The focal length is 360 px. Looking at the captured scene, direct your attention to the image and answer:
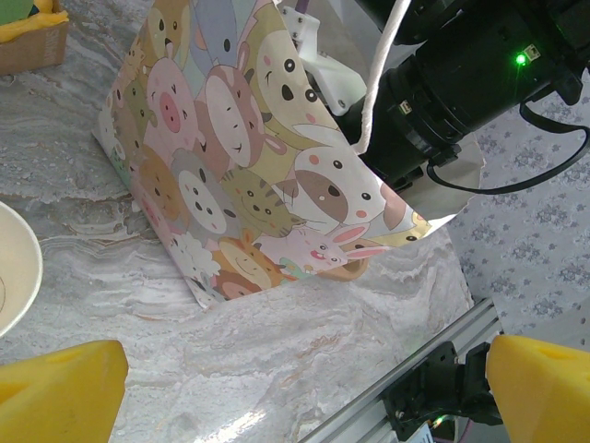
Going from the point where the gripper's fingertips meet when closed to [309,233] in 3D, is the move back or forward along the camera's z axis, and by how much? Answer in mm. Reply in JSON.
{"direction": "forward", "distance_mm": 120}

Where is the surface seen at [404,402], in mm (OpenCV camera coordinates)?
(148, 255, 506)

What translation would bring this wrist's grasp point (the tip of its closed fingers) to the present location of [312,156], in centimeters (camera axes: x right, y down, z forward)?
(0.5, -6.7, 8.5)

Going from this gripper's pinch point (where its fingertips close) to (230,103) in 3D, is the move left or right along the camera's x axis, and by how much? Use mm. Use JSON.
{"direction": "left", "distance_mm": 39}

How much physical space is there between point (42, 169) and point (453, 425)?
2.135 feet

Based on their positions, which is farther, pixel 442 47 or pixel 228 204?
pixel 228 204

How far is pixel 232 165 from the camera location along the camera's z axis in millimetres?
219

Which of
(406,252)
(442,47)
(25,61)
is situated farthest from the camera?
(406,252)

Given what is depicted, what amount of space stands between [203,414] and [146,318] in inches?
4.22

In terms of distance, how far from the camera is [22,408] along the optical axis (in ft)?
0.202

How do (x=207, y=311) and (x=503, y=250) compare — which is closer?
(x=207, y=311)

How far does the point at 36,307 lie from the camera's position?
0.287 metres

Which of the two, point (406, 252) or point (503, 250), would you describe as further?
point (503, 250)

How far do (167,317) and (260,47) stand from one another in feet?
0.898

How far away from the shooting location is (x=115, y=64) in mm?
390

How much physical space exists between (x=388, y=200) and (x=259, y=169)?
0.075 meters

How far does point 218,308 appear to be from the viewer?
0.384 metres

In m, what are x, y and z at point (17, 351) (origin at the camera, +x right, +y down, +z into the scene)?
(-0.215, 0.098, 0.273)

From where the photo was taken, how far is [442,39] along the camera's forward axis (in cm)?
18.2

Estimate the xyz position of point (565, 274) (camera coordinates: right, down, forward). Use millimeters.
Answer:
(497, 98, 669)

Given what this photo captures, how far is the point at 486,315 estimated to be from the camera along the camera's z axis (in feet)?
2.437

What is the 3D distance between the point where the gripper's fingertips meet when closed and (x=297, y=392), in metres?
0.358

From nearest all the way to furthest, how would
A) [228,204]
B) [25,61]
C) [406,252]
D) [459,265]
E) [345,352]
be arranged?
[228,204] → [25,61] → [345,352] → [406,252] → [459,265]

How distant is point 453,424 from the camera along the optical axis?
0.571 metres

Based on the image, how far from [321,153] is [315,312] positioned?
0.326 meters

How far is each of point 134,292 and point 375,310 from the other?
0.340 m

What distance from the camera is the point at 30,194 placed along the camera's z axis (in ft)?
1.007
